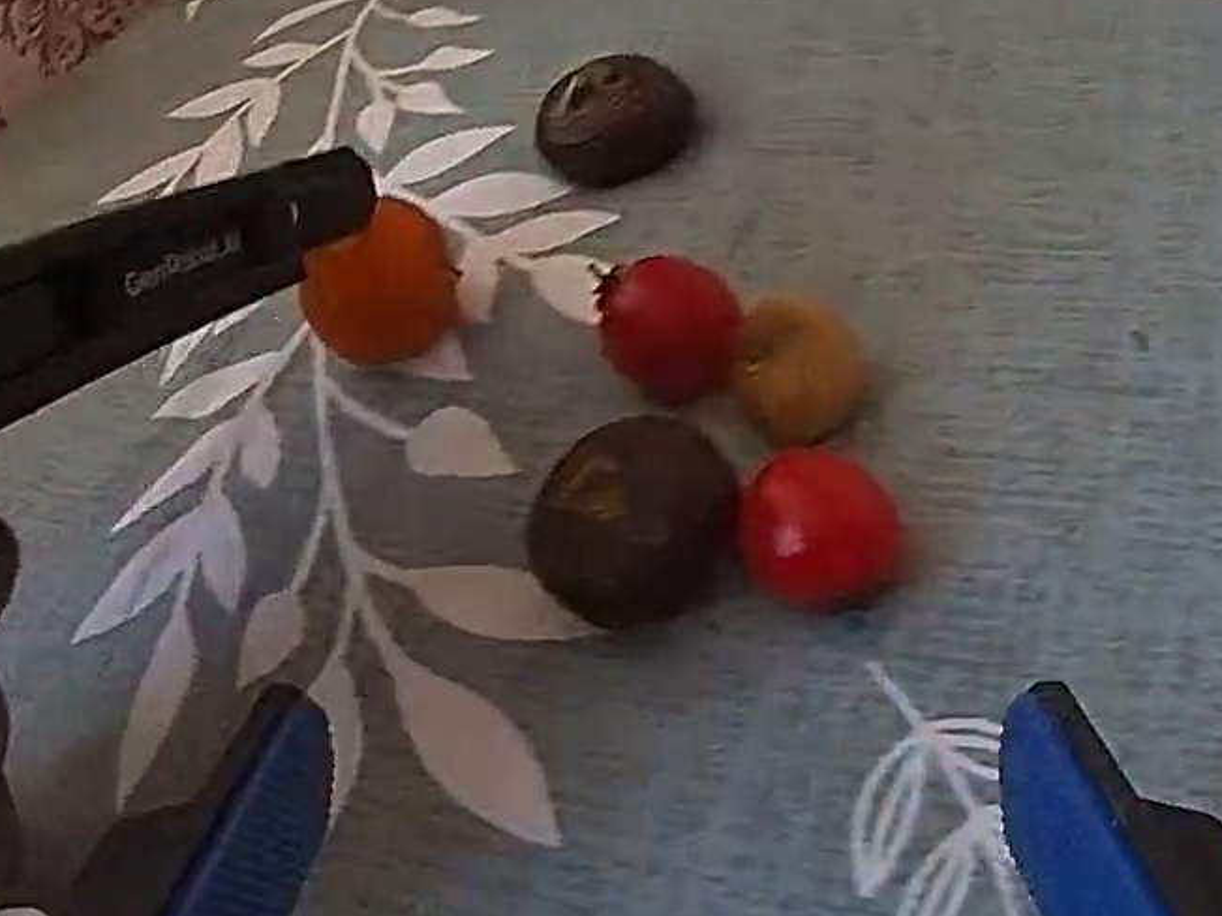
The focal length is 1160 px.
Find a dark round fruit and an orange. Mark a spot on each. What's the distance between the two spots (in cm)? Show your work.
Dark round fruit: at (614, 119), depth ≈ 28.5 cm
Orange: at (389, 282), depth ≈ 24.7 cm
Offset across the image ≈ 6.6 cm
Depth offset = 28.5 - 24.7 = 3.8 cm
Total distance = sqrt(offset across the image^2 + depth offset^2) = sqrt(6.6^2 + 3.8^2) = 7.6 cm
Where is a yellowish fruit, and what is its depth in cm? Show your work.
Location: (802, 366)
Opposite edges: (732, 361), (870, 390)
Apparent size = sqrt((870 - 732)^2 + (390 - 361)^2) = 141 px
True size ≈ 2.6 cm
Depth = focal length * true size / apparent size = 1160 * 2.6 / 141 = 21.4 cm
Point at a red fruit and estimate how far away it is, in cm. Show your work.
Location: (671, 325)
Opposite edges: (648, 258), (696, 402)
Apparent size = sqrt((696 - 648)^2 + (402 - 258)^2) = 152 px
True size ≈ 3.0 cm
Depth = focal length * true size / apparent size = 1160 * 3.0 / 152 = 22.9 cm
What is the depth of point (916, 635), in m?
0.185
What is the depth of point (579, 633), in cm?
20.2
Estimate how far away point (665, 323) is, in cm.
22.5
